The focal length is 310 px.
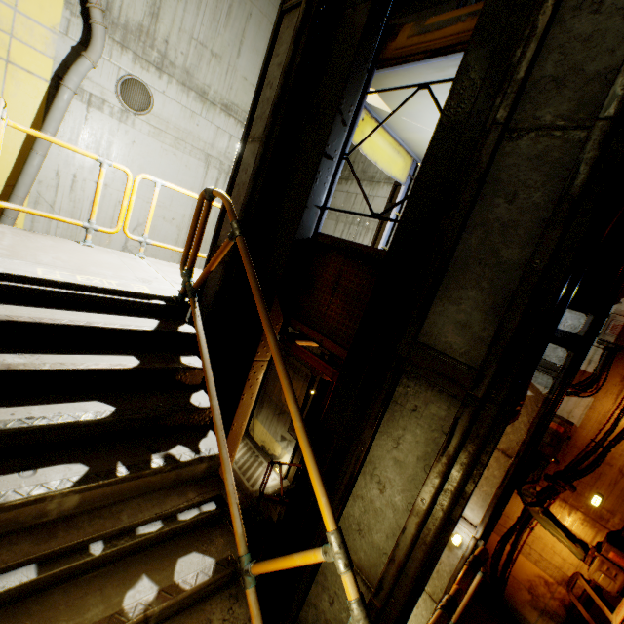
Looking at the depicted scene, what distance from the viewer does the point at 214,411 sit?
2.89 metres

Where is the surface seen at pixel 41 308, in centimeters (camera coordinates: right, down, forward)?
(-245, -3, 283)

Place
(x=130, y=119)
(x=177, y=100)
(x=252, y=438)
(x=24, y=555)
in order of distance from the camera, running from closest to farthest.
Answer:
1. (x=24, y=555)
2. (x=130, y=119)
3. (x=177, y=100)
4. (x=252, y=438)

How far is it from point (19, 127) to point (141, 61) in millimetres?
5207

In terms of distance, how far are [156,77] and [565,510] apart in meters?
13.5

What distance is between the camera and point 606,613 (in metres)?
5.42

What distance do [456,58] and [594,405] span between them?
6892mm

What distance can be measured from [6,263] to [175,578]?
122 inches

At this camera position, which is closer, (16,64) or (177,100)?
(16,64)

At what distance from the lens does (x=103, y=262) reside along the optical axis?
4.18 m

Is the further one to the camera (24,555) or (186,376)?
(186,376)

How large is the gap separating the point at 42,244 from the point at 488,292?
5.06 meters

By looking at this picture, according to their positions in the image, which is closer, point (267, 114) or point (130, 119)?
point (267, 114)

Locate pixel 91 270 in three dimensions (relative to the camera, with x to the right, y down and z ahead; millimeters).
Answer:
(-2577, -484, 3641)

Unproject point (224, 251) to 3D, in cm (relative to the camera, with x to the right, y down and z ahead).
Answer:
(-88, -61, 314)

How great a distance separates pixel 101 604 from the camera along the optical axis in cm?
195

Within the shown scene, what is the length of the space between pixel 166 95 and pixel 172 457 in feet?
29.9

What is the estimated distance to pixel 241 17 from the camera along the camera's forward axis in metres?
8.53

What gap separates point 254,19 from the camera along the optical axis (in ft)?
28.8

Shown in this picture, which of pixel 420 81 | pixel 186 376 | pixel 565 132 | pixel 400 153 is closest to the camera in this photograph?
pixel 565 132

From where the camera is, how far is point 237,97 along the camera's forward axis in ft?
30.1

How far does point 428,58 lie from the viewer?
10.3 ft

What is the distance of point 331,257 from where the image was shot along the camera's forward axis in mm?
3576
